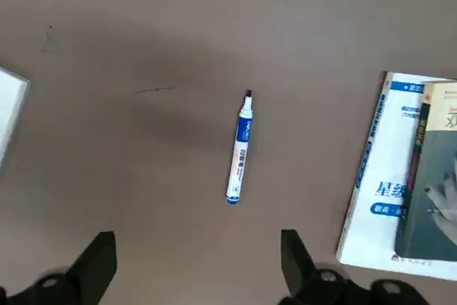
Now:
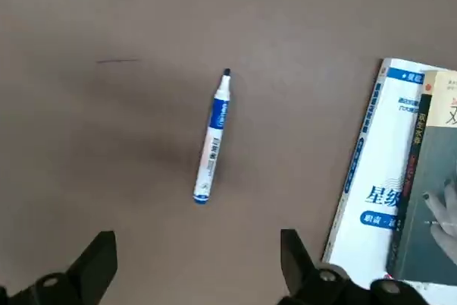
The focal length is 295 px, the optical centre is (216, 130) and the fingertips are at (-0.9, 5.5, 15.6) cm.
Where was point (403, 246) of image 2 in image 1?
[408, 231]
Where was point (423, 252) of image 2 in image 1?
[426, 235]
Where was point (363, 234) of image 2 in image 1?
[373, 221]
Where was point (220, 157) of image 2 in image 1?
[247, 165]
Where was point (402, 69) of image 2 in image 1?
[403, 82]
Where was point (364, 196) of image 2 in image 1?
[374, 190]
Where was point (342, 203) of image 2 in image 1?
[355, 196]
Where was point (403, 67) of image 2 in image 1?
[405, 80]
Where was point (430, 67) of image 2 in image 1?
[429, 78]
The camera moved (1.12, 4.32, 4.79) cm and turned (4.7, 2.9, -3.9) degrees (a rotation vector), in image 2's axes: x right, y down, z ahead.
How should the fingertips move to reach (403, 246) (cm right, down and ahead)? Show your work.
Match in image 1: (408, 231)
Lens distortion: small
Corrected for the turn = (408, 231) rotated by (-4.7, -2.9, 3.9) degrees = (385, 268)
Shift in y = 268 - 246 = 22 px
Pixels from centre = 268 - 130 = 138 px
Depth = (focal length * move down - pixels from centre * move ahead) / shift = (295 * 4.32 - 138 * 4.79) / 22 = (1274.4 - 661.02) / 22 = 613.38 / 22 = 27.9 cm
Right of the camera: about 17.9 cm
Down from the camera: about 11.1 cm
Offset = (right, down, depth) - fingertips = (17.9, 11.1, 27.9) - (-0.9, 5.5, 15.6) = (18.8, 5.6, 12.3) cm
Between the fingers? no
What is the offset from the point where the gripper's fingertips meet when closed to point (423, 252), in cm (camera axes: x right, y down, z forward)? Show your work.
Match in image 1: (426, 235)
Lens distortion: small
Corrected for the turn = (426, 235) rotated by (-4.7, -2.9, 3.9) degrees = (403, 273)
Shift in y = 273 - 252 = 21 px
Pixels from centre = 273 - 130 = 143 px
Depth = (focal length * move down - pixels from centre * move ahead) / shift = (295 * 4.32 - 143 * 4.79) / 21 = (1274.4 - 684.97) / 21 = 589.43 / 21 = 28.1 cm
Right of the camera: about 19.9 cm
Down from the camera: about 11.8 cm
Offset = (right, down, depth) - fingertips = (19.9, 11.8, 28.1) - (-0.9, 5.5, 15.6) = (20.8, 6.3, 12.5) cm
Between the fingers? no
